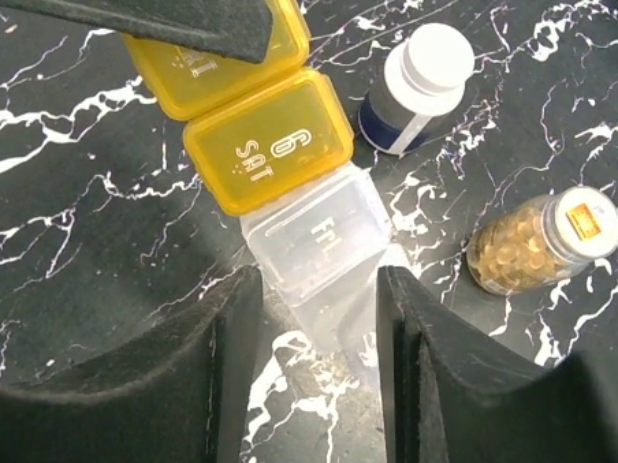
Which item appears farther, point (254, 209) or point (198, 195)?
point (198, 195)

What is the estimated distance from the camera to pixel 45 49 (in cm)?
33.9

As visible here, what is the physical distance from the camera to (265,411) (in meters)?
0.307

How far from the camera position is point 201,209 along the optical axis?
0.331 m

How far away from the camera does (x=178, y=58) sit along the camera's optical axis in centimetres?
12.9

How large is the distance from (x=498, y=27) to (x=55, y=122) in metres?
0.326

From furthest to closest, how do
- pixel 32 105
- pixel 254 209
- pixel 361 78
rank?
pixel 361 78
pixel 32 105
pixel 254 209

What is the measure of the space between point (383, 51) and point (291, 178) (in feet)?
0.893

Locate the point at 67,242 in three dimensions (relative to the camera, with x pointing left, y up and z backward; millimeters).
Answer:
(136, -6, -313)

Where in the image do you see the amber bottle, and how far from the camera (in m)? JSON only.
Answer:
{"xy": [542, 241], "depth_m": 0.280}

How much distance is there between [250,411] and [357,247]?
18.4 cm

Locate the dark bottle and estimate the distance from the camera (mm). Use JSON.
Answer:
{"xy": [419, 88], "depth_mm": 292}

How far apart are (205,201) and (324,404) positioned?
0.140 meters

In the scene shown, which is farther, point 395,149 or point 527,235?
point 395,149

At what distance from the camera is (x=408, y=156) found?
1.198 feet

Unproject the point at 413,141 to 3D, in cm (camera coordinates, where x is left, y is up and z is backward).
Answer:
(-6.8, 5.8, -34.3)

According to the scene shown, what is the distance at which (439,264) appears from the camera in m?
0.349

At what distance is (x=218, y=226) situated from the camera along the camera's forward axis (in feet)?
1.082

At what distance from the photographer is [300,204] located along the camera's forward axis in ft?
0.489
